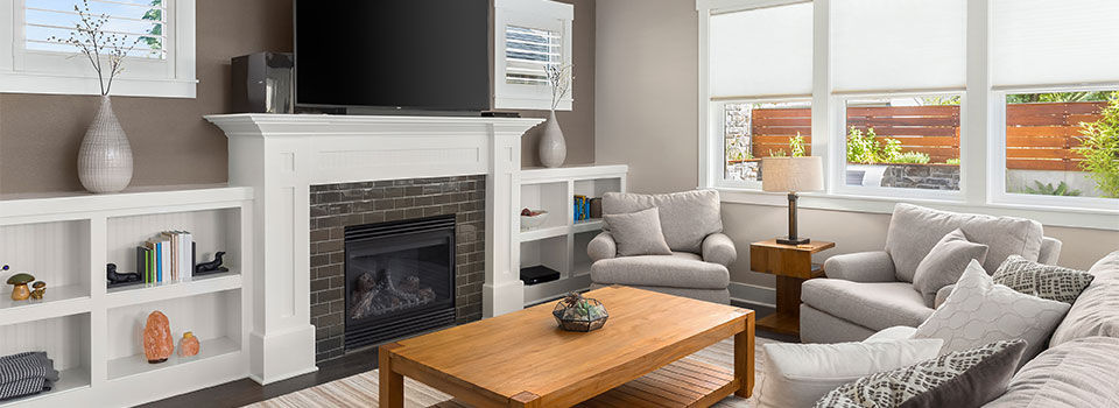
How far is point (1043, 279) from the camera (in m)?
2.604
